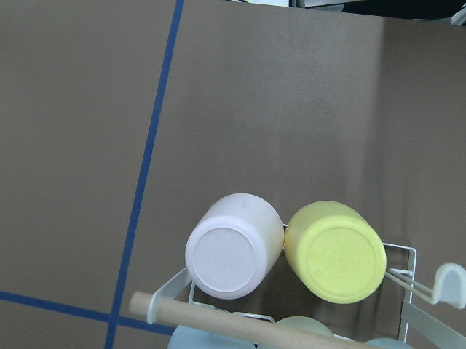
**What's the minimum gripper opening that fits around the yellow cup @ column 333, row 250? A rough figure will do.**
Approximately 6 cm.

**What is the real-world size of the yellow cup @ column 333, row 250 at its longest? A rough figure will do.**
About 8 cm, I think.

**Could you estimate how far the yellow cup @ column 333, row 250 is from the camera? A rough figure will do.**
I'd estimate 22 cm.

